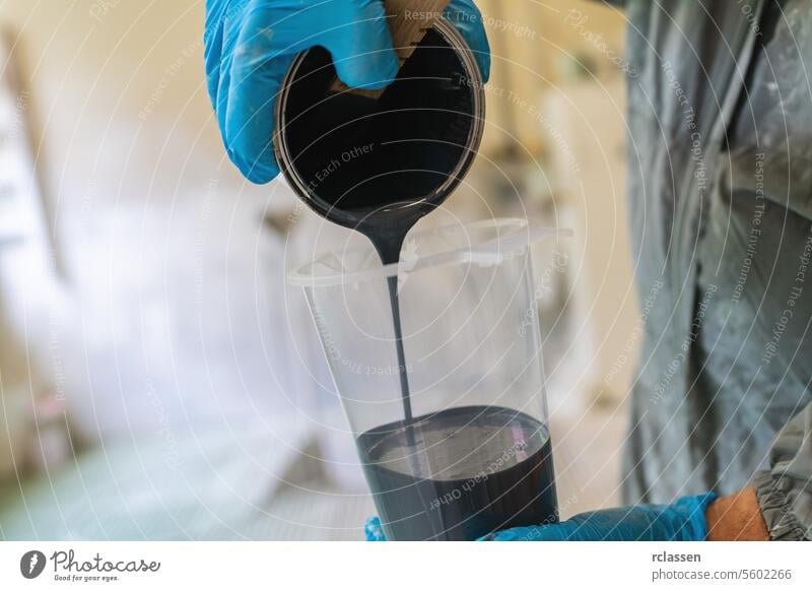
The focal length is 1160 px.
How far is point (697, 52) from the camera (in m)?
0.742
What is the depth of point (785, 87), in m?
0.673
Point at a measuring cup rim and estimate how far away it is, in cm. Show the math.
Location: (437, 260)
Endpoints: (289, 282), (569, 230)
Apparent size = sqrt((569 - 289)**2 + (282 - 230)**2) = 285 px
Real size ~ 13.6 cm
Distance = focal length * real size / apparent size = 1160 * 13.6 / 285 = 55.4 cm
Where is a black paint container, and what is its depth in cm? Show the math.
Location: (382, 135)
Endpoints: (288, 178), (483, 90)
Apparent size = sqrt((483 - 288)**2 + (178 - 90)**2) = 214 px
Real size ~ 10.5 cm
Distance = focal length * real size / apparent size = 1160 * 10.5 / 214 = 56.9 cm
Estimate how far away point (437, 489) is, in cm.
54.7
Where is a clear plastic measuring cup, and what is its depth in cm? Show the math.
Location: (448, 384)
Endpoints: (414, 235), (475, 536)
Apparent size = sqrt((475 - 414)**2 + (536 - 235)**2) = 307 px
Real size ~ 15.0 cm
Distance = focal length * real size / apparent size = 1160 * 15.0 / 307 = 56.7 cm
